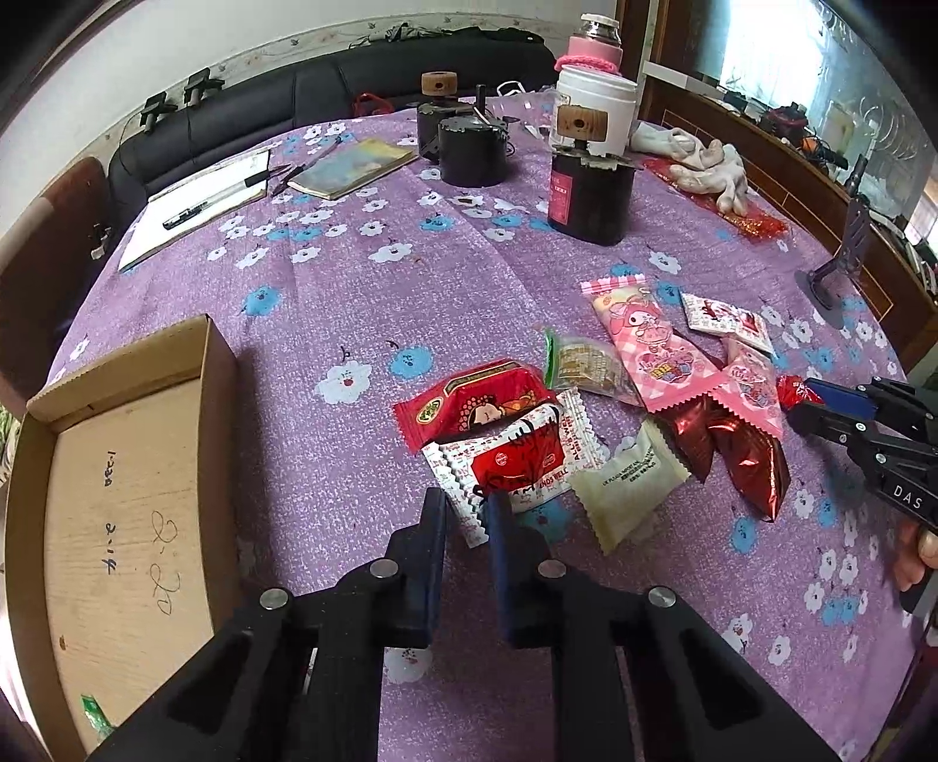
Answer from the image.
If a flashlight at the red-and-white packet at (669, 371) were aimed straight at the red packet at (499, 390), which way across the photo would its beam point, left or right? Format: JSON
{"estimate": "left"}
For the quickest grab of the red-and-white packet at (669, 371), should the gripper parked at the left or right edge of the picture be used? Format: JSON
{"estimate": "right"}
